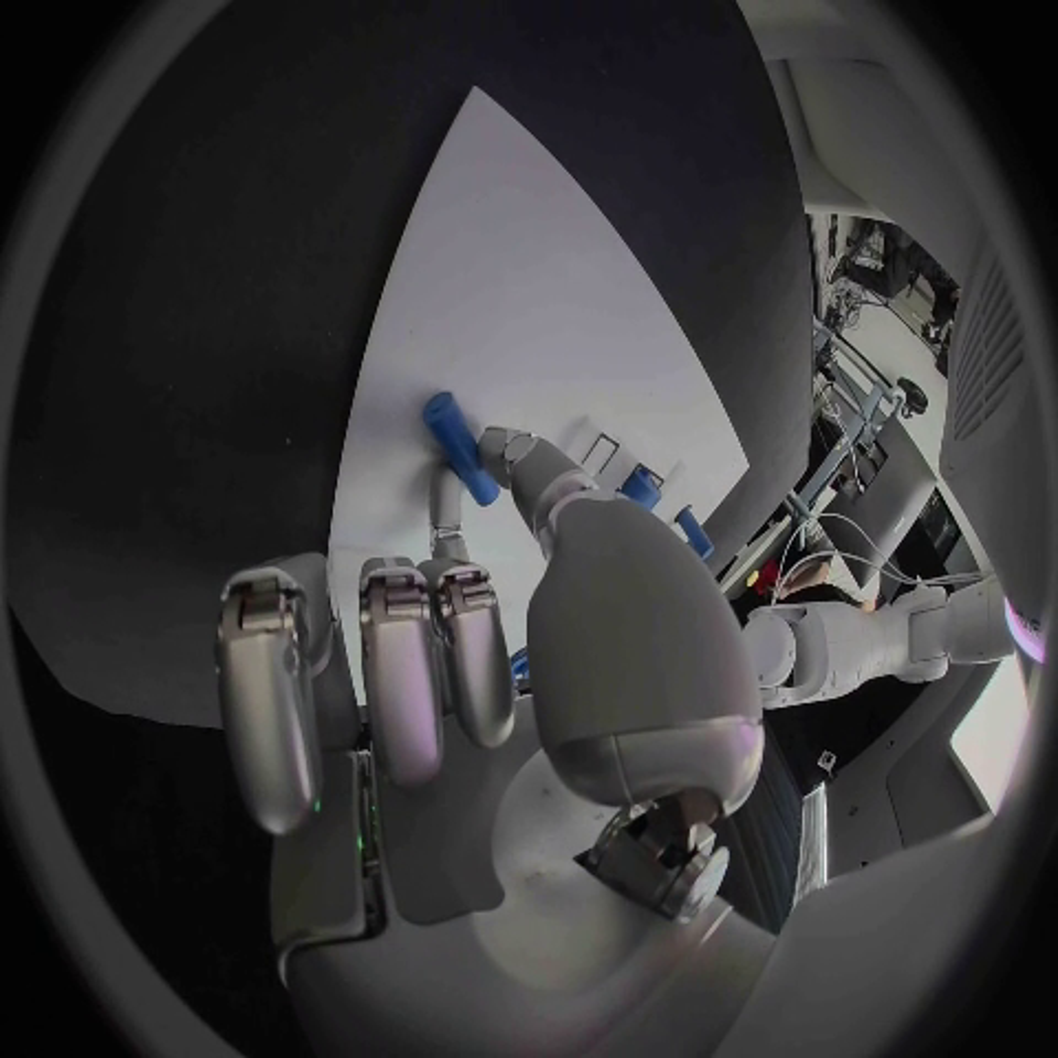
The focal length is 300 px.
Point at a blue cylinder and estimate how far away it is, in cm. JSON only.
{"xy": [441, 417], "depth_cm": 11.2}
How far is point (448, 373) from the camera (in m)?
0.111
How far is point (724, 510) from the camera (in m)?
0.366
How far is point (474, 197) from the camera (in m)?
0.074
